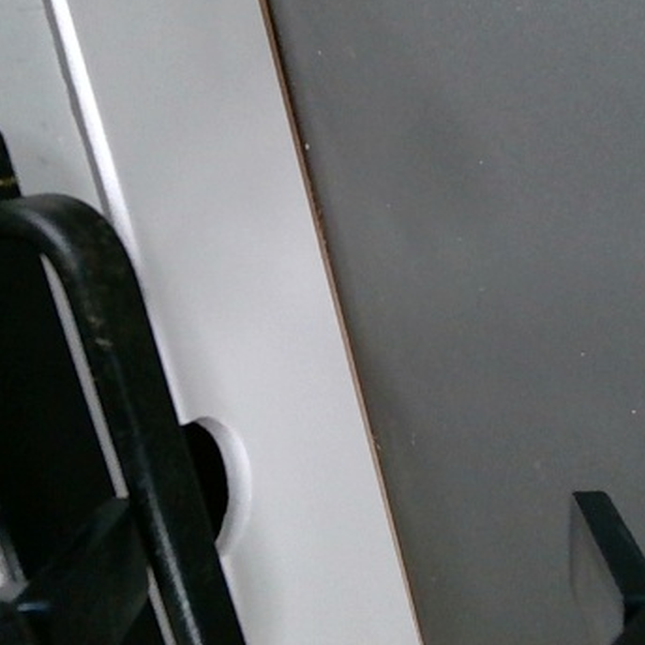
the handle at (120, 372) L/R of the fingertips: Left.
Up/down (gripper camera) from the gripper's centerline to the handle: Up.
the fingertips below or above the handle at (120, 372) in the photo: Below.
